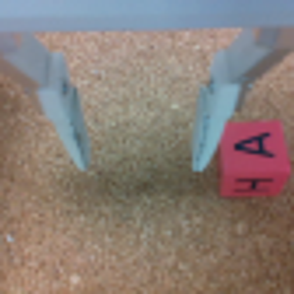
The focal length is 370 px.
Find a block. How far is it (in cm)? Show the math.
Location: (257, 162)
Opposite edges: (255, 124), (255, 194)
Span in pixels = 194 - 124 = 70 px
Physical span ≈ 4.2 cm
Distance from the camera = focal length · physical span / span in pixels = 370 · 4.2 / 70 = 22.2 cm
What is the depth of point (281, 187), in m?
0.22
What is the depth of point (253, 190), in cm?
22.3
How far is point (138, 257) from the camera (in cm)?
21.9
